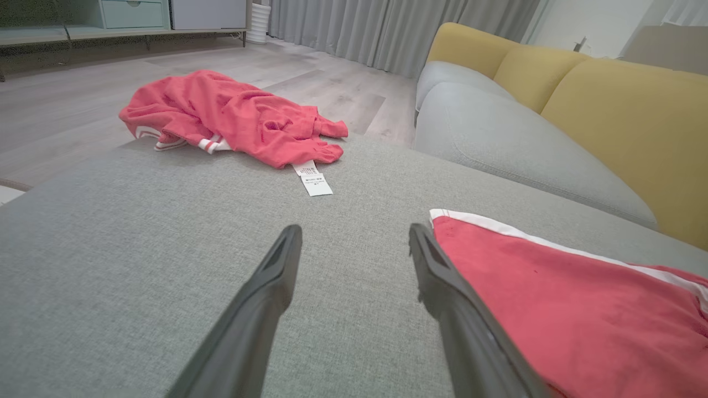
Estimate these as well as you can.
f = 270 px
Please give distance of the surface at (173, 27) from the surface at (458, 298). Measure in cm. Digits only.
246.2
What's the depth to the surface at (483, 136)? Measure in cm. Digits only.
70.0
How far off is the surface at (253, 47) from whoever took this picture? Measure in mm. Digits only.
2682
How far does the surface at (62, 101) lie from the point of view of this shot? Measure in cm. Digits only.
104.1
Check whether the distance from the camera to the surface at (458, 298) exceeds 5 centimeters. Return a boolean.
true
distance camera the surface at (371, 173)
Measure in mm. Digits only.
335
